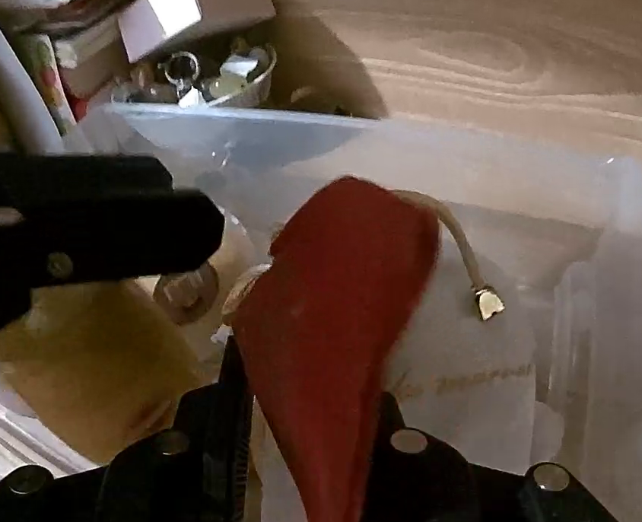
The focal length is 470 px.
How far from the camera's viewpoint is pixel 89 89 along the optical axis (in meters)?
0.261

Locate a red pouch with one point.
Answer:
(339, 310)

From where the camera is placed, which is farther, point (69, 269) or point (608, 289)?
point (608, 289)

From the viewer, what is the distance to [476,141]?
162mm

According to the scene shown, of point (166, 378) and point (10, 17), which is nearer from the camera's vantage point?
point (166, 378)

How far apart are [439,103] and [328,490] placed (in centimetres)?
26.1

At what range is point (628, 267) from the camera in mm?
138

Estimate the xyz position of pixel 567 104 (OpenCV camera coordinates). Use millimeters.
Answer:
(147, -89, 238)

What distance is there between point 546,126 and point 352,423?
248 mm

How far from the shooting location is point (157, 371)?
10.9cm

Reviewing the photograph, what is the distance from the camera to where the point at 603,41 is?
0.200 meters

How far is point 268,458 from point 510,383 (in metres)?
0.073

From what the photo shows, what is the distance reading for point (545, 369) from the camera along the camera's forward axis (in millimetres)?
176

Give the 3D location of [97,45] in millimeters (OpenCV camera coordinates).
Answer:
(-136, -133, 245)

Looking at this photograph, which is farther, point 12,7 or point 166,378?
point 12,7

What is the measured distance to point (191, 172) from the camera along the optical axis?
0.737 feet

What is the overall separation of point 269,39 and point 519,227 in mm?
207

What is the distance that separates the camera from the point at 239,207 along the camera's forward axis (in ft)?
0.763
